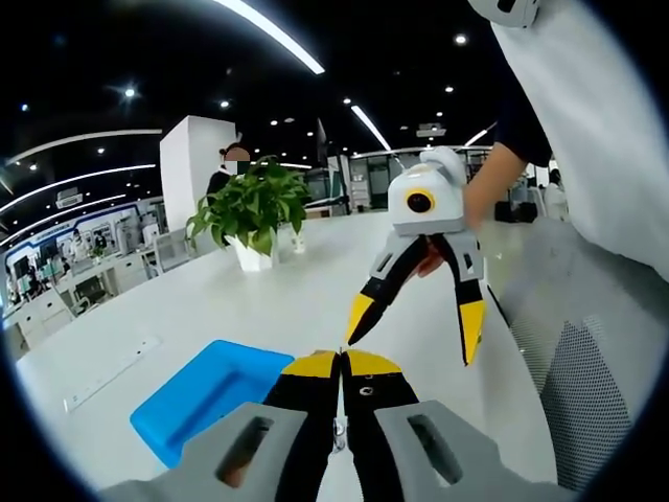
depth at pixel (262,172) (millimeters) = 614
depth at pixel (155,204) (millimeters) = 4312
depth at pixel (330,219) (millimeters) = 1682
